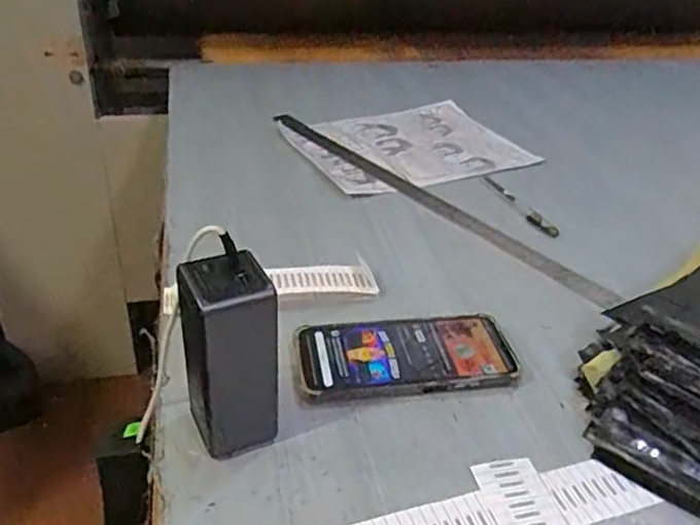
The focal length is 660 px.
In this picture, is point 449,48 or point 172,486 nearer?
point 172,486

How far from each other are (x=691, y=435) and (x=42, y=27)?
44.37 inches

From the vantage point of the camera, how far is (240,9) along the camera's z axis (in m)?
1.30

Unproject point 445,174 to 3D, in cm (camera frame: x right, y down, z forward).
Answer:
(12.1, -11.2, 83.4)

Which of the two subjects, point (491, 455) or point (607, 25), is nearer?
point (491, 455)

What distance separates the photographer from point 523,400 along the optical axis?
0.50 m

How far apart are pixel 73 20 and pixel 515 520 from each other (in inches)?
41.23

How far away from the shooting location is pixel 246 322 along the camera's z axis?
391 millimetres

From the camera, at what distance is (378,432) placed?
46.8 centimetres

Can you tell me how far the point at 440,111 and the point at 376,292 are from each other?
1.664 feet

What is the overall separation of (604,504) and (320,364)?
21.9 centimetres

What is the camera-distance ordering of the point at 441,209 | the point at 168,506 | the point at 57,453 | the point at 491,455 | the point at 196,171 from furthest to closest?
1. the point at 57,453
2. the point at 196,171
3. the point at 441,209
4. the point at 491,455
5. the point at 168,506

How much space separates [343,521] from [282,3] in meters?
1.13

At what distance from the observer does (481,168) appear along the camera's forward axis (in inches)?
33.52

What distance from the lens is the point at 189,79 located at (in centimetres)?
119.6

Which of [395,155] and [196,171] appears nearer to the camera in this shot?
[395,155]

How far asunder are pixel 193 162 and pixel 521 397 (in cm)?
85.0

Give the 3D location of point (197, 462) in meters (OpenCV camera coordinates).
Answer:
(-0.101, 0.132, 0.433)

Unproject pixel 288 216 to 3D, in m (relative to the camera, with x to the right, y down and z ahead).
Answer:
(-0.076, -0.057, 0.810)

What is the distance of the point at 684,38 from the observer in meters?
1.39

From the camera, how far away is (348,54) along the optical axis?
126.6cm

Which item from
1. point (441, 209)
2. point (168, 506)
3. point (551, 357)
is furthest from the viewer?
point (441, 209)

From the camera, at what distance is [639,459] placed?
0.45 metres
